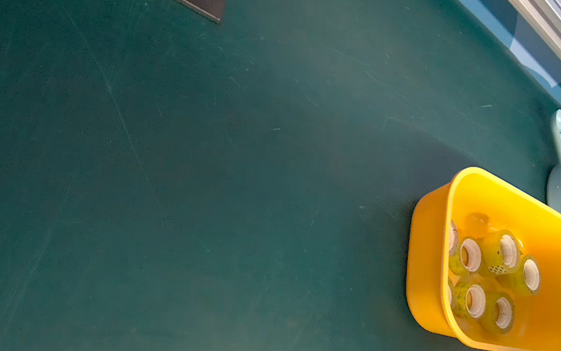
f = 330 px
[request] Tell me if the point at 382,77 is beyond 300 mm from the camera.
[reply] Yes
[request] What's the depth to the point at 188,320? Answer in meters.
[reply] Looks like 0.234 m.
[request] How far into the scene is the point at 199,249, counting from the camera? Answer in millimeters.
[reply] Its depth is about 250 mm.
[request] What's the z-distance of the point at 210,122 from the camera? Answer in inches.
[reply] 10.9 in from the camera.
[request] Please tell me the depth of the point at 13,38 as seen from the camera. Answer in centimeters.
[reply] Roughly 25.0 cm.
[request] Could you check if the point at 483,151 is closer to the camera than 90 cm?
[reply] Yes
